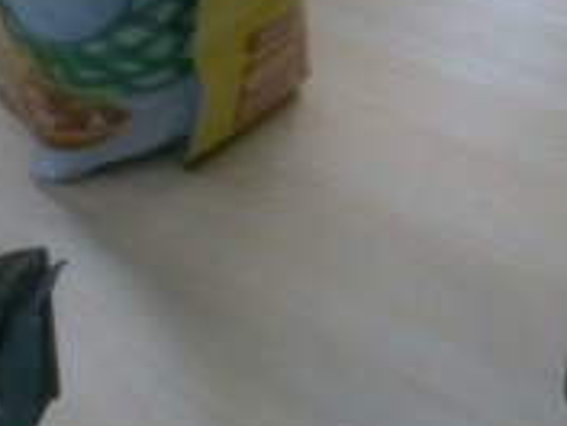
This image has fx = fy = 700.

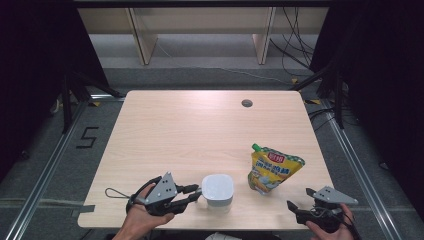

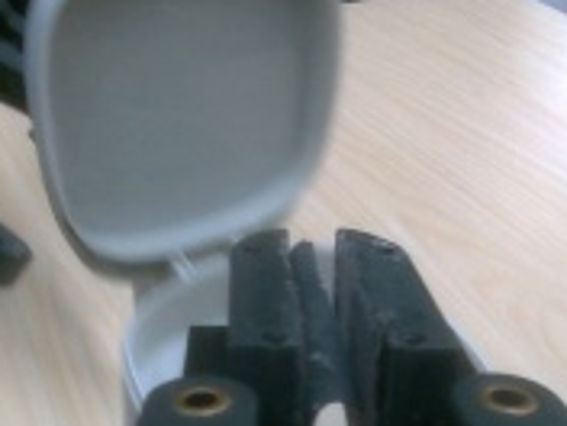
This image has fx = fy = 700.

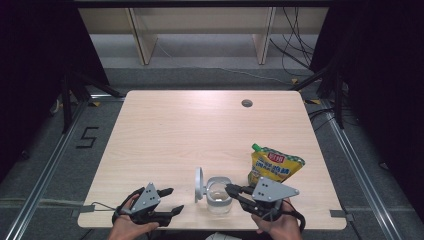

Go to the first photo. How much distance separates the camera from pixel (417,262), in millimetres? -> approximately 165 mm
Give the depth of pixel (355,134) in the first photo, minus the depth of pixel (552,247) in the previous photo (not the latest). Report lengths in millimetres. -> -179 mm
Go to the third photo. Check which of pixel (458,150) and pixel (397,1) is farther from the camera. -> pixel (397,1)
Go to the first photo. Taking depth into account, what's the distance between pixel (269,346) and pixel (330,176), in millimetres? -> approximately 50 mm
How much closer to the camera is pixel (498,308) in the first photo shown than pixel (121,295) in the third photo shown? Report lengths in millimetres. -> 154 mm
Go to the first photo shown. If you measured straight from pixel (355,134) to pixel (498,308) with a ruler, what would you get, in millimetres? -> approximately 59 mm
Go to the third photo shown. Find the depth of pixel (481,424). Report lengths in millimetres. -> approximately 66 mm
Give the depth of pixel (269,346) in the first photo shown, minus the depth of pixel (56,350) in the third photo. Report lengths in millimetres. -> -128 mm
